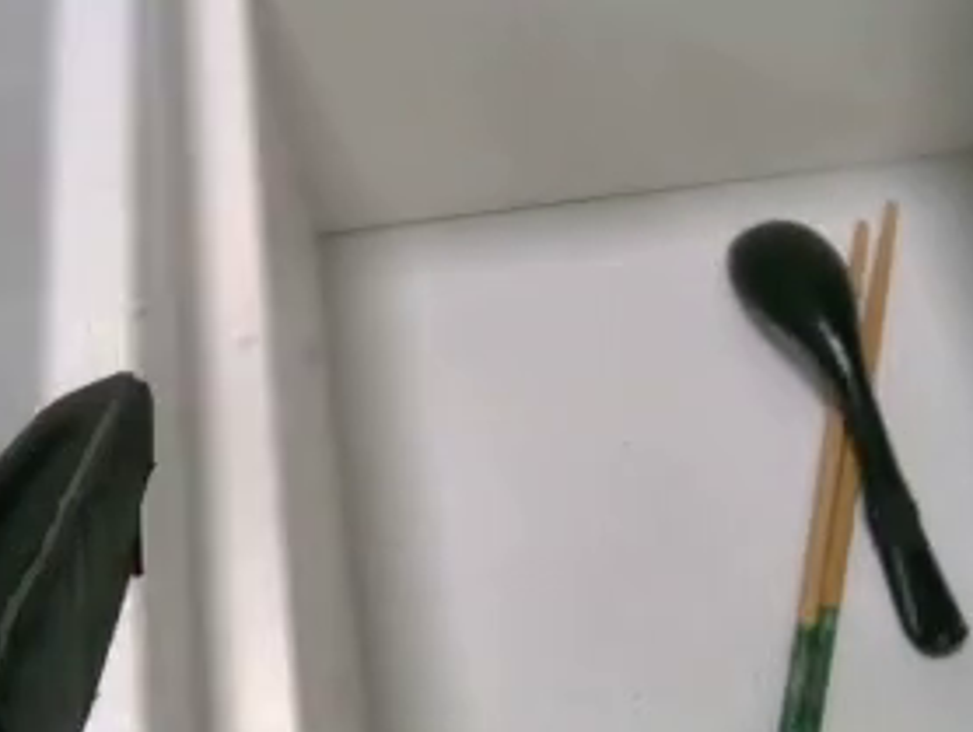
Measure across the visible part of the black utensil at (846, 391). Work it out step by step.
Physical size ~ 15.4 cm
Edge pixels: (765, 226), (965, 631)
Apparent size = sqrt((965 - 765)**2 + (631 - 226)**2) = 452 px
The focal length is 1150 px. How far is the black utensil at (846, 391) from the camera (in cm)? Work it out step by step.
Distance = focal length * physical size / apparent size = 1150 * 15.4 / 452 = 39.2 cm
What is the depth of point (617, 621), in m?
0.367
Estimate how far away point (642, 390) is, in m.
0.405
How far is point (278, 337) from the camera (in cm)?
28.5
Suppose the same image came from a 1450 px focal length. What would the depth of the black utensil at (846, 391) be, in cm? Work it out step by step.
Distance = focal length * physical size / apparent size = 1450 * 15.4 / 452 = 49.4 cm
